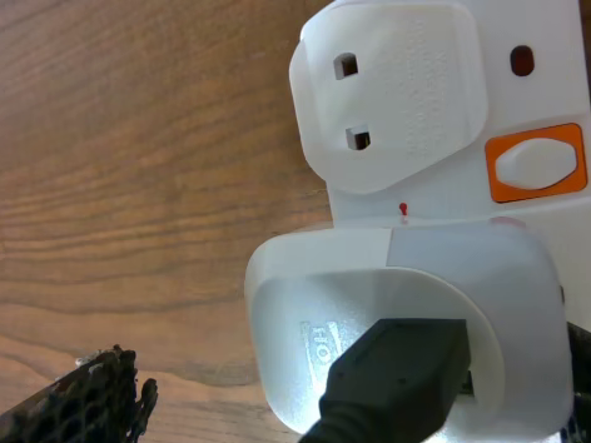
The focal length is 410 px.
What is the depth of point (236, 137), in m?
0.16
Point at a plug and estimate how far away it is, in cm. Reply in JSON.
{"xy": [388, 73], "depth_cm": 9.8}
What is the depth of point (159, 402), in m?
0.20
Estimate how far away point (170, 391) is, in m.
0.20
